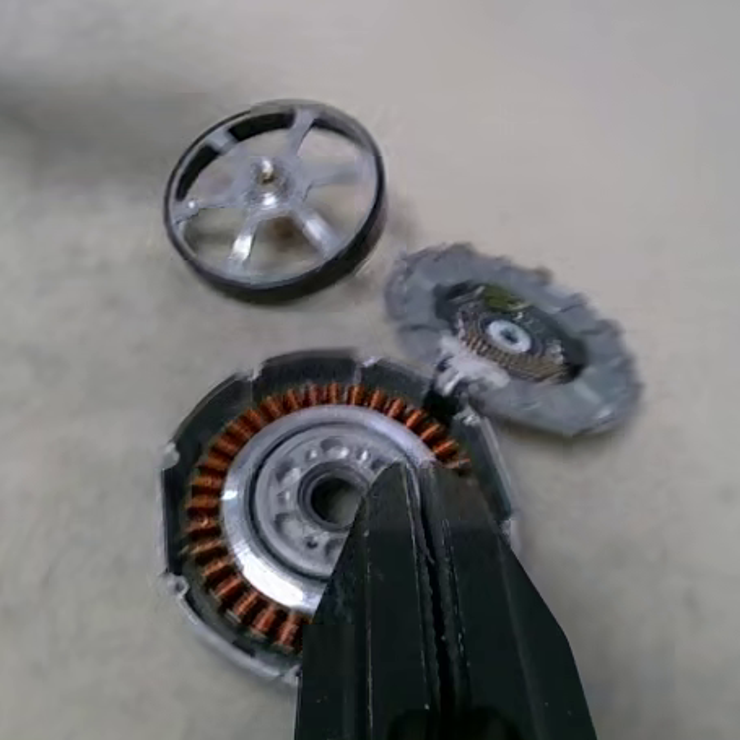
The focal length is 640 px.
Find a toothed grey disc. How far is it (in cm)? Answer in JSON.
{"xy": [570, 383], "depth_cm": 17.7}
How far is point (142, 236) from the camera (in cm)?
20.5
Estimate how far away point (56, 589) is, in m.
0.14
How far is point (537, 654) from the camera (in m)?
0.06
